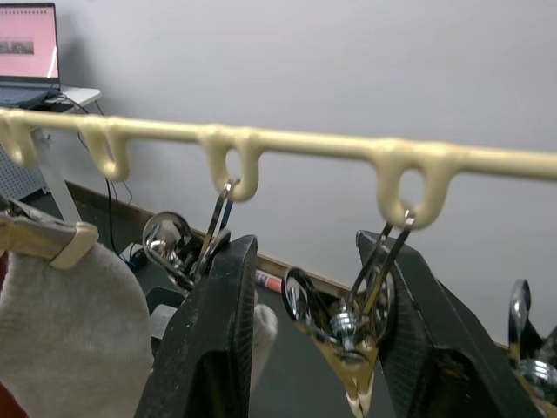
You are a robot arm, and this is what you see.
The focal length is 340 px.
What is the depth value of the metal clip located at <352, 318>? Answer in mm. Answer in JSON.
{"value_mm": 79}
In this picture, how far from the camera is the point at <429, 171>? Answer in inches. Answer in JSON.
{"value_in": 2.6}
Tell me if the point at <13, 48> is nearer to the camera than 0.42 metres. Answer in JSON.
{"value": false}
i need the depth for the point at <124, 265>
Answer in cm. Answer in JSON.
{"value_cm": 18.2}
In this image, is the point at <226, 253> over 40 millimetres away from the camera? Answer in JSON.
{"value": true}
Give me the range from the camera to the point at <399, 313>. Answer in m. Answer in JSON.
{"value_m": 0.070}
